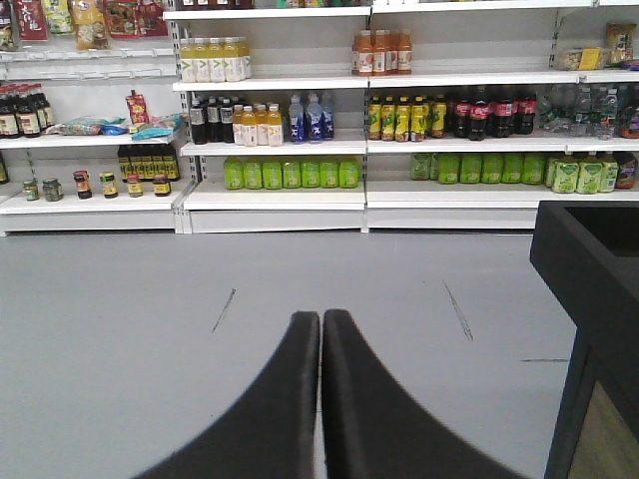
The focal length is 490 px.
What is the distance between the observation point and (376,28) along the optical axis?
2.375 meters

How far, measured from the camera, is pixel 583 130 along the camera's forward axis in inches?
89.72

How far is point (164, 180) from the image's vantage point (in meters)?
2.499

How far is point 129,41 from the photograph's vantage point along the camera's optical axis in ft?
8.092

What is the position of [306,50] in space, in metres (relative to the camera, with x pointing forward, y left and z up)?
(2.456, 0.051, 0.865)

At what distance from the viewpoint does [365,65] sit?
2.259m

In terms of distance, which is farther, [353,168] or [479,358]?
[353,168]

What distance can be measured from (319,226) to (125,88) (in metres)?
1.246

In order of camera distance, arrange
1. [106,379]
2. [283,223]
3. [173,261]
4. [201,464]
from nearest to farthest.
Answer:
[201,464] → [106,379] → [173,261] → [283,223]

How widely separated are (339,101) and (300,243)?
2.606ft

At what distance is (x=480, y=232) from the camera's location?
2.382 metres

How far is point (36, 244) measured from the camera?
240.1cm

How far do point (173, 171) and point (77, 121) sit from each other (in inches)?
19.97

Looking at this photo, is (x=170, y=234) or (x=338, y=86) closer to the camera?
(x=338, y=86)

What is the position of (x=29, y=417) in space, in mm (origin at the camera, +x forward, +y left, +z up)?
(1368, 785, -530)

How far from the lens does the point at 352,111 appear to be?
2579mm

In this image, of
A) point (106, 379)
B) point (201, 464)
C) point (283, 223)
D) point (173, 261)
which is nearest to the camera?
point (201, 464)

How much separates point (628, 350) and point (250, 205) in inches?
79.54

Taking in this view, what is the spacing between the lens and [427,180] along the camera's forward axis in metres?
2.589

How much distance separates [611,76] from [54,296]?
7.885 feet

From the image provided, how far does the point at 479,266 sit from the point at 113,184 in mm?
1778

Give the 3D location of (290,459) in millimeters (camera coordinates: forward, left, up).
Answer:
(62, 3, -29)

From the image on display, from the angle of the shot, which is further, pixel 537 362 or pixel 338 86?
pixel 338 86
